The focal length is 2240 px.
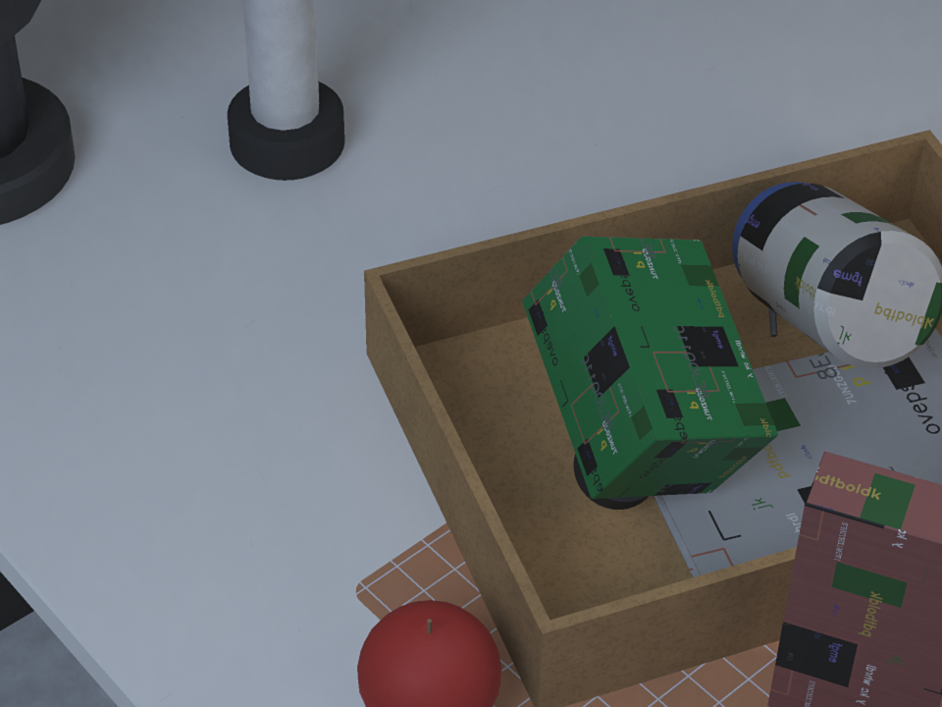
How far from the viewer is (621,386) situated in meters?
1.274

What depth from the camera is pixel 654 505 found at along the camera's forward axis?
1366 mm

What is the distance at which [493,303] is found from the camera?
1.456 m

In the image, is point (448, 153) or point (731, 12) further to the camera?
point (731, 12)

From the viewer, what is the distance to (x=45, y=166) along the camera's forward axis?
153.3cm

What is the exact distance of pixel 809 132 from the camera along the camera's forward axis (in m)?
1.618

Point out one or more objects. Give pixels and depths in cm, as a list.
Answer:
- jar (839, 273): 133.1 cm

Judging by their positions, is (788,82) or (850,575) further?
(788,82)

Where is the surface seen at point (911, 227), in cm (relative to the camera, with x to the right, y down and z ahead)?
(30.3, -8.7, 154.3)

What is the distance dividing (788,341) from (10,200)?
0.532 meters

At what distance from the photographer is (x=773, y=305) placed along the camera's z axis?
1.416 metres

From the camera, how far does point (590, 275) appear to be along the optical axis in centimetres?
129.8

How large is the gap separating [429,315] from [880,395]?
11.45 inches

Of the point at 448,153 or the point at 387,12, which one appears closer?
the point at 448,153

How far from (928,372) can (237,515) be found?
446 millimetres

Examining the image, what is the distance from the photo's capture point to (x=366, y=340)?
1446mm

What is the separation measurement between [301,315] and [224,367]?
0.068 m

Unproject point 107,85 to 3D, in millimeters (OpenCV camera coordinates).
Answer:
(-267, -196, 1645)
